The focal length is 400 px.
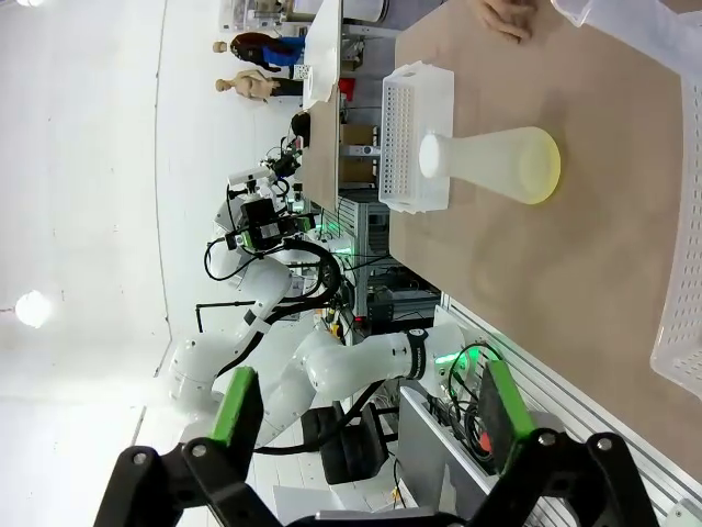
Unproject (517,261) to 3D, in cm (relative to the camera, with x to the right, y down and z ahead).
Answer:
(23.8, -1.1, 55.3)

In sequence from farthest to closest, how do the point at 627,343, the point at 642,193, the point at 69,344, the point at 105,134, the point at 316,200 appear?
the point at 69,344 > the point at 105,134 > the point at 316,200 > the point at 627,343 > the point at 642,193

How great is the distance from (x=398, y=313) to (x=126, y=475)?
222.3 cm

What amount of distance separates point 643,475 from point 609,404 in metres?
0.214

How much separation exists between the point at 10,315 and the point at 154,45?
3479 mm

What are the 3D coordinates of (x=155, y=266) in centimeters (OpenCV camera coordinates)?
(-208.8, -3.2, 383.0)

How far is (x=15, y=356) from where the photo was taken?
3389mm

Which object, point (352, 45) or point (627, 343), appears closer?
point (627, 343)

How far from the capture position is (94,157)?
3357 mm

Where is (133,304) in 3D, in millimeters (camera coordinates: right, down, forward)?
(-2396, 383, 3859)

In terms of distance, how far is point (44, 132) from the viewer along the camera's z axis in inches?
122.32

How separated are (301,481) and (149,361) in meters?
2.189

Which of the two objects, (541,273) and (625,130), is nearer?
(625,130)

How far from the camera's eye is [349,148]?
1.763m

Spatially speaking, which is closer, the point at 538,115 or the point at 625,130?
the point at 625,130

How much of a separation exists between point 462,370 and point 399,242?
357 mm

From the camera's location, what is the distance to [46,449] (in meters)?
2.369

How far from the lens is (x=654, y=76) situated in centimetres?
28.7

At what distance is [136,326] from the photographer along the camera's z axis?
154.37 inches

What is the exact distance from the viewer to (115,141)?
11.080ft

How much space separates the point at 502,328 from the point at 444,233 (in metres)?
0.246

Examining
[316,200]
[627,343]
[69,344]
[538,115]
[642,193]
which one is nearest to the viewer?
[642,193]

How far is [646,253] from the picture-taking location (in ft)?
1.091
